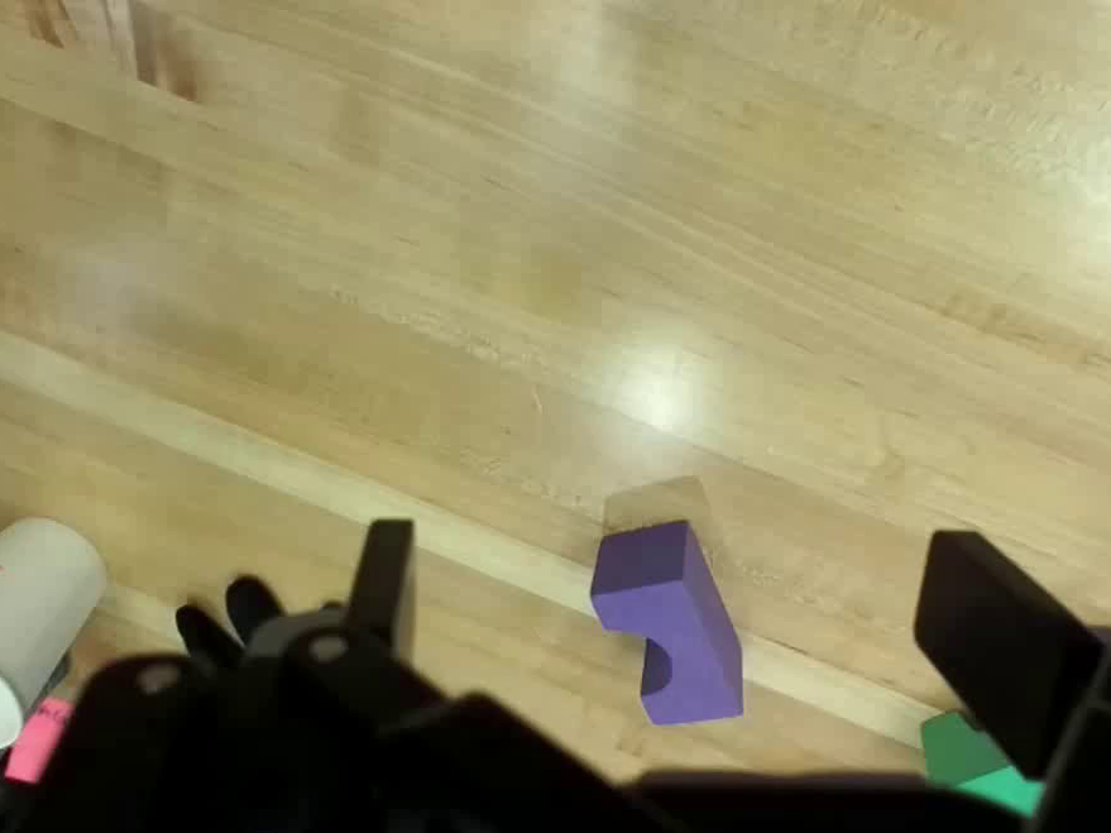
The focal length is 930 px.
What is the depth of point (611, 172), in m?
0.304
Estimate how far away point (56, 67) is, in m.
0.328
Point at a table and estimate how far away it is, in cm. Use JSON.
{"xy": [322, 343], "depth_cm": 37.0}
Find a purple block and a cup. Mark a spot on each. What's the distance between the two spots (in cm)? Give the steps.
Purple block: at (671, 627), depth ≈ 35.7 cm
Cup: at (13, 593), depth ≈ 43.6 cm
Offset in the image plane ≈ 29.5 cm
Depth offset = 43.6 - 35.7 = 7.9 cm
Straight-line distance = √(offset in the image plane² + depth offset²) = √(29.5² + 7.9²) = 30.5 cm
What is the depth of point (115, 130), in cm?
33.7
